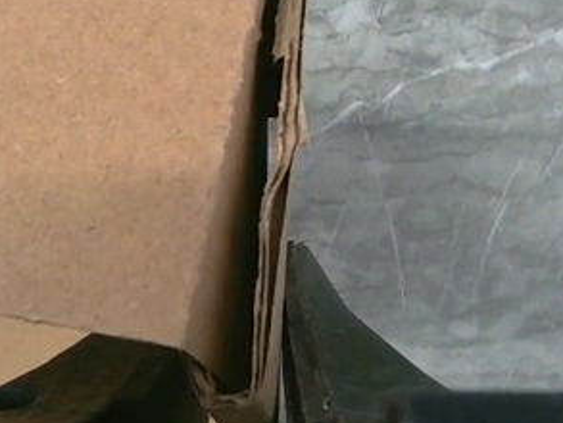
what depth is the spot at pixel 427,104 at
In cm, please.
24.7 cm
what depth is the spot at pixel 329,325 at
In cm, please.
10.2 cm
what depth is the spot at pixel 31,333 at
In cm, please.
23.8 cm
